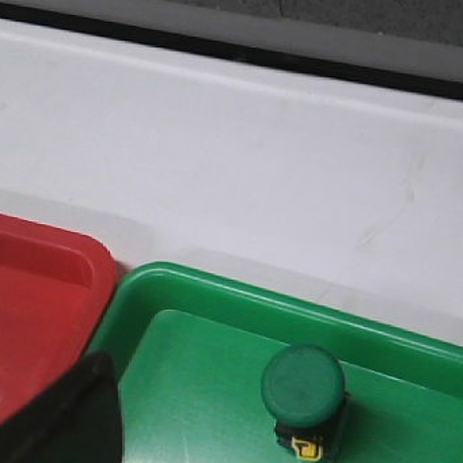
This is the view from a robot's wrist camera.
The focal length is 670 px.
**Question:** I'd like the distance from the camera to the red tray. No need to be exact.
**Answer:** 437 mm.

**Question:** The green cap — how wide is it in reality? No need to be exact.
**Answer:** 37 mm.

**Question:** If I'm looking through this camera, how far away is the green cap? No need to be exact.
**Answer:** 301 mm.

